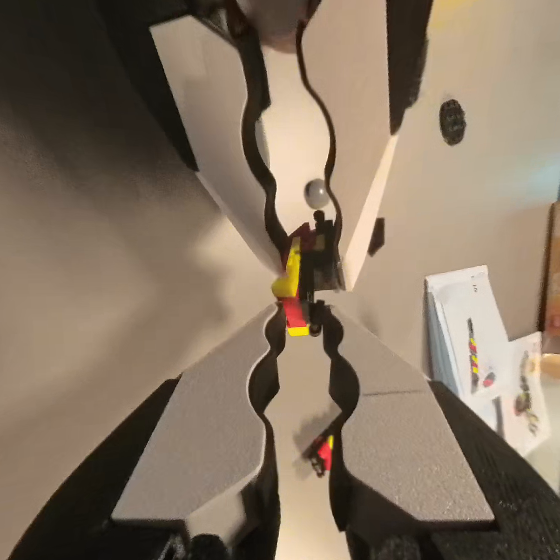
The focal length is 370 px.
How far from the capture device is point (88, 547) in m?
0.056

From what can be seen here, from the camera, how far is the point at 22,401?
13.7cm

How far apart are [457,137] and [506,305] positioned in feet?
0.584

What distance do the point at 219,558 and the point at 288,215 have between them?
179 millimetres

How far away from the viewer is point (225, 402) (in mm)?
86

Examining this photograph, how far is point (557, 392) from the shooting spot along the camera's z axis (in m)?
0.470

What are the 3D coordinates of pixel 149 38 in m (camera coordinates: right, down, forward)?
(-0.038, -0.069, 0.128)

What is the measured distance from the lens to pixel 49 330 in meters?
0.144

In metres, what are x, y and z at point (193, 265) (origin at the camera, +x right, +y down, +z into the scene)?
(-0.039, -0.004, 0.179)

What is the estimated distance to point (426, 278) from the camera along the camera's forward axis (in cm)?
28.8

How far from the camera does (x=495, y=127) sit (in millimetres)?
360

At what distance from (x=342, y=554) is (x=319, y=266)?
205 mm

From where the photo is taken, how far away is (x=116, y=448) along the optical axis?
0.246 feet

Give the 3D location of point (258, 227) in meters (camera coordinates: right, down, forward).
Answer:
(-0.008, -0.018, 0.150)

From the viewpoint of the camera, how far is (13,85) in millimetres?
146
